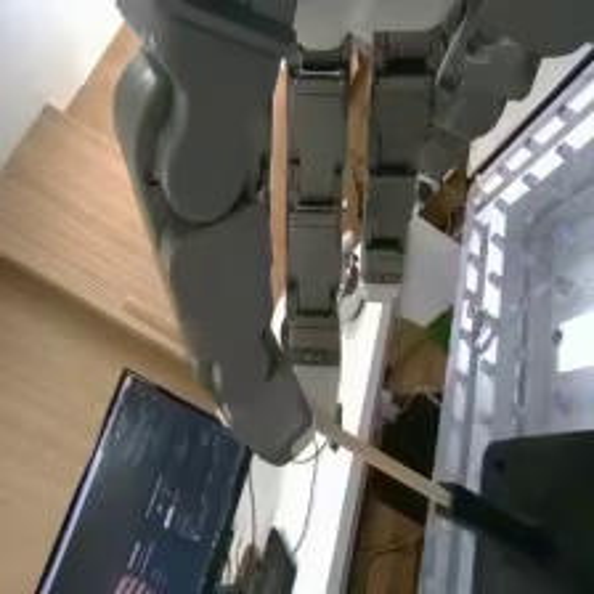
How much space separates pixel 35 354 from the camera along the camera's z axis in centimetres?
228.0

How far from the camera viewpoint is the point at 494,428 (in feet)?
0.707

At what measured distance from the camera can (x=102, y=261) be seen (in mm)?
2357

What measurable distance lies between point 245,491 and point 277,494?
0.273 metres

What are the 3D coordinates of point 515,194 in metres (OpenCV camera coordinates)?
(0.158, -0.056, 0.266)

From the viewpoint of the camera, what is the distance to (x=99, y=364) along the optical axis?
2379mm

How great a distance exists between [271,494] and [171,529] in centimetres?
22.8

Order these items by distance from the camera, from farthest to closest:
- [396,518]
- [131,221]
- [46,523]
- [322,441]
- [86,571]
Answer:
[131,221] > [46,523] > [396,518] > [86,571] > [322,441]

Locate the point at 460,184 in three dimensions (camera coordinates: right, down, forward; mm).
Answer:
(873, -460, 1985)

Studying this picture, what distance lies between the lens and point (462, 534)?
21.5 cm

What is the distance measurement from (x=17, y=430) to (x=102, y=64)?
2008mm

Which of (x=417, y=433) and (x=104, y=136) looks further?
(x=104, y=136)

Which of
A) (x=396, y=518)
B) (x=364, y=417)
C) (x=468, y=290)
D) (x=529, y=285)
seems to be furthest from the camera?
(x=396, y=518)

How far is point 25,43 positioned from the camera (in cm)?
213.7

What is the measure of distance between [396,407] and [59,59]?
8.834ft

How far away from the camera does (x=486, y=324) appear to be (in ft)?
0.813

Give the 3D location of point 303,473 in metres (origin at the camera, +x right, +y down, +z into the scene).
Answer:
(0.005, 0.260, 0.704)

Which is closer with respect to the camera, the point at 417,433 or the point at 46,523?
the point at 417,433

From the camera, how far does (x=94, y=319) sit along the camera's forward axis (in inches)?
95.87

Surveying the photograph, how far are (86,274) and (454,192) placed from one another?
225.8 cm

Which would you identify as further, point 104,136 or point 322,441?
point 104,136

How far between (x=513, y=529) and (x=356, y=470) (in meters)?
0.389

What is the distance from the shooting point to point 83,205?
2408 mm
